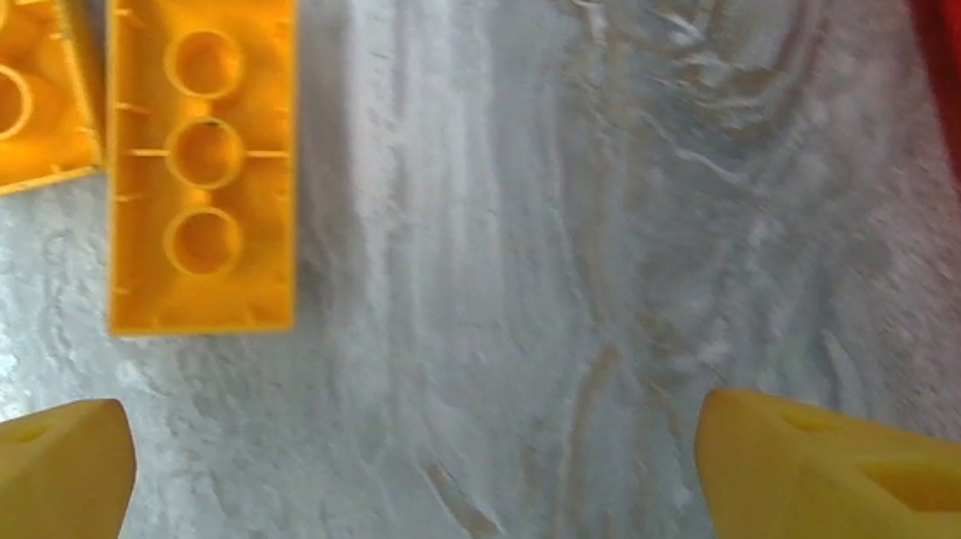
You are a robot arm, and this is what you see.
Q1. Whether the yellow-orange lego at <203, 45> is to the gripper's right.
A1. no

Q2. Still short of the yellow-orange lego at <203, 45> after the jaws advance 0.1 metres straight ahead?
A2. no

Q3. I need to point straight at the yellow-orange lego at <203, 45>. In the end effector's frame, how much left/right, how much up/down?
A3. left 0.038 metres, then up 0.040 metres

